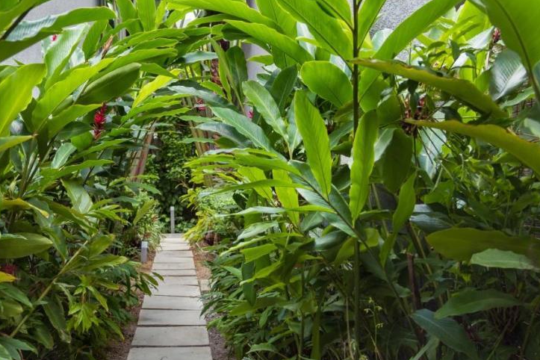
Identify the one closer to the camera: the vertical green stalk @ (357, 124) or the tropical plant leaf @ (438, 83). The tropical plant leaf.
Find out if pixel (458, 155) is farther than 3 m from the camera
Yes or no? No.
Give an estimate of the distance between the vertical green stalk @ (357, 124) and pixel (482, 177). About 0.45 m.
What's the camera depth reading for pixel (395, 153)? About 2.24 m.
Pixel (482, 177) is how far from the camera? About 2.29 m.
What is the distance between the camera and pixel (321, 289)? About 2.91 m.
